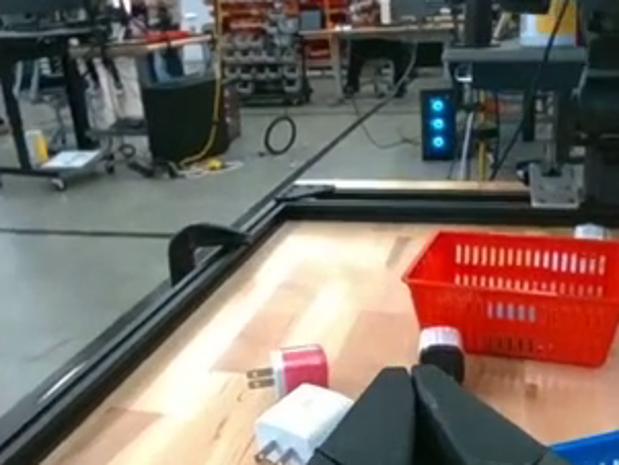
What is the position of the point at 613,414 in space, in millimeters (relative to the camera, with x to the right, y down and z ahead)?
(183, 109, 383)

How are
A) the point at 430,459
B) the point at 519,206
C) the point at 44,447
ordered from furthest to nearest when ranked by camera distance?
1. the point at 519,206
2. the point at 44,447
3. the point at 430,459

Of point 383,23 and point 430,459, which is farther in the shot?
point 383,23

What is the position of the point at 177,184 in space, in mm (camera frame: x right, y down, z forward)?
(-788, -286, 4107)

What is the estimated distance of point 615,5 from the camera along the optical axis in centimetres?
46.0

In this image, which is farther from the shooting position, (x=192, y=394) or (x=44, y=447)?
(x=192, y=394)

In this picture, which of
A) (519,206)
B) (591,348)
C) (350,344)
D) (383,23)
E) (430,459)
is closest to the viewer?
(430,459)

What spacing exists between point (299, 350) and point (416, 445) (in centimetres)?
34.8

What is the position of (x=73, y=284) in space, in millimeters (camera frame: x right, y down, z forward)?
(-974, 221, 2806)

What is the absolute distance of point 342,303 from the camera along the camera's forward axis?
56.1cm

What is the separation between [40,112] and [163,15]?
1144 mm

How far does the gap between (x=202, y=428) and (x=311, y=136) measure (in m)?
4.43

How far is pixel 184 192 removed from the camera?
12.830 ft

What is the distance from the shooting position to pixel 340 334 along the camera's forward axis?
50.9 cm

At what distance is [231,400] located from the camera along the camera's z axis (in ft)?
1.42

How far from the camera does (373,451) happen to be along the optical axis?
0.07m

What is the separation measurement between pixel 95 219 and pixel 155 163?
822 mm

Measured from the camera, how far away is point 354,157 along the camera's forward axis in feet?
13.35

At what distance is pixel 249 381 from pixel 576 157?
0.54 m

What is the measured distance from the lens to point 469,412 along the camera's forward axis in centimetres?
8.3

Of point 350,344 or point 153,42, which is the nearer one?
point 350,344

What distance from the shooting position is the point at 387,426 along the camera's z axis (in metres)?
0.08

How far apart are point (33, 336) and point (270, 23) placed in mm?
3356
